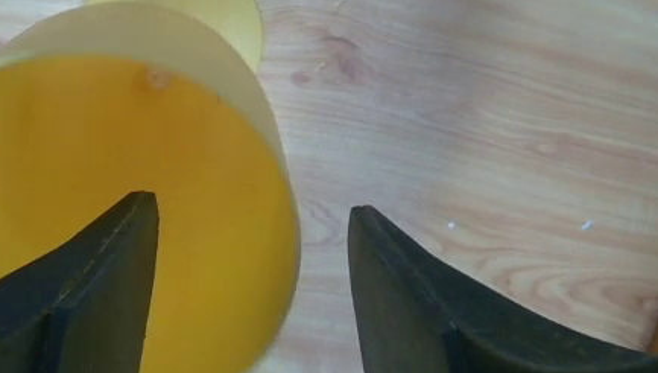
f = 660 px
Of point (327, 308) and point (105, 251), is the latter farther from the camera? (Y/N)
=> N
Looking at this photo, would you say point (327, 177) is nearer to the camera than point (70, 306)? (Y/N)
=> N
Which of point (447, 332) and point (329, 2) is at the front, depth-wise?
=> point (447, 332)
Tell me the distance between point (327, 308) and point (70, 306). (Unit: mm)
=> 258 millimetres
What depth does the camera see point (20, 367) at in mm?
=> 64 millimetres
